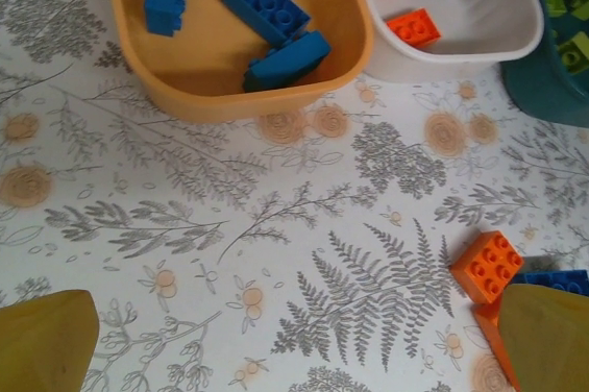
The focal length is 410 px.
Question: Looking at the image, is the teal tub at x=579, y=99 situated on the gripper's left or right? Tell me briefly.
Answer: Right for the teal tub at x=579, y=99.

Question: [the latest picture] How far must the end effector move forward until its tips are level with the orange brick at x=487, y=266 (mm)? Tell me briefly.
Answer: Looks like 169 millimeters.

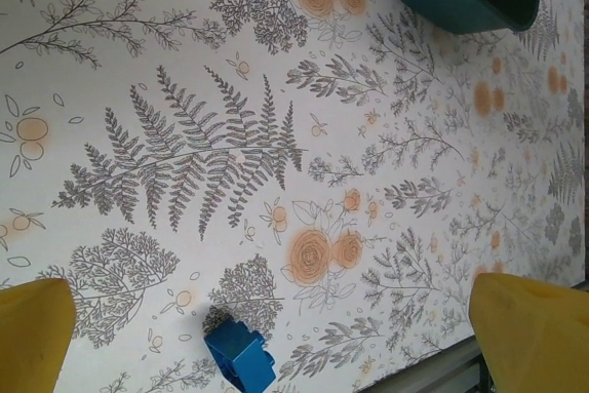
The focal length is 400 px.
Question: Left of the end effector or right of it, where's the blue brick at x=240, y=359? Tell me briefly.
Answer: left

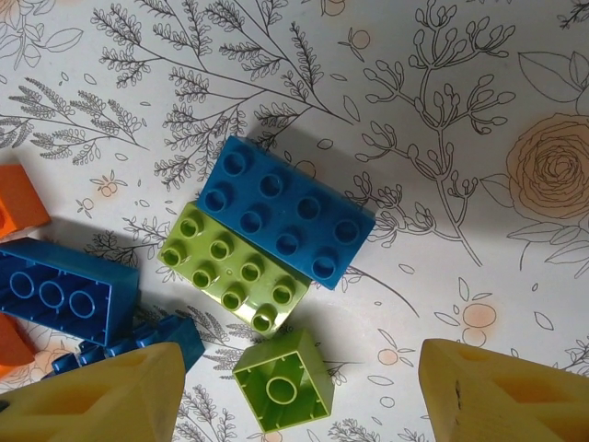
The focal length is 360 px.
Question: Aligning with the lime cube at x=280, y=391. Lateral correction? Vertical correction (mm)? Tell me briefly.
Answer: About 8 millimeters to the left and 56 millimeters down.

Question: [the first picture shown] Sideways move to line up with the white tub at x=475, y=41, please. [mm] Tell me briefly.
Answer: 173 millimeters to the right, more or less.

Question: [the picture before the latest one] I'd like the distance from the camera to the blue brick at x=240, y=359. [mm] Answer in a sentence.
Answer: It's 215 millimeters away.

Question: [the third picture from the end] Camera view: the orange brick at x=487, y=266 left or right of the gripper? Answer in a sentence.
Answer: Pretty sure it's right.

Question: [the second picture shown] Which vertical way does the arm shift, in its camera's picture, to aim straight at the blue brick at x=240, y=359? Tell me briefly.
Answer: Down from the camera's view.

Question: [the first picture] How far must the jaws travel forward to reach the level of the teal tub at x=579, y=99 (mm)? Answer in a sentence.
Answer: I'd say 244 millimeters.

